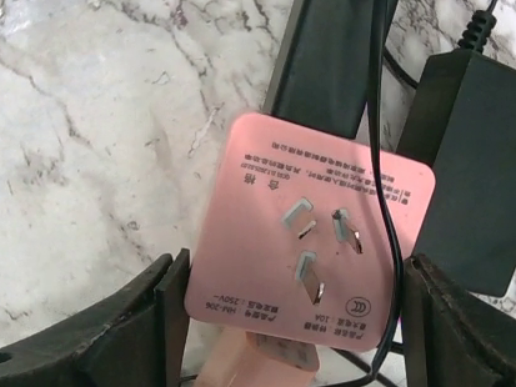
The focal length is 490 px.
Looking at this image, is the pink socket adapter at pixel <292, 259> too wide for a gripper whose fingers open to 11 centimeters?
no

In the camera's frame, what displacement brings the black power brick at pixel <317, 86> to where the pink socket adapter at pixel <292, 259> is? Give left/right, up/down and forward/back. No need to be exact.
left by 1 centimeter, down by 5 centimeters, forward by 0 centimeters

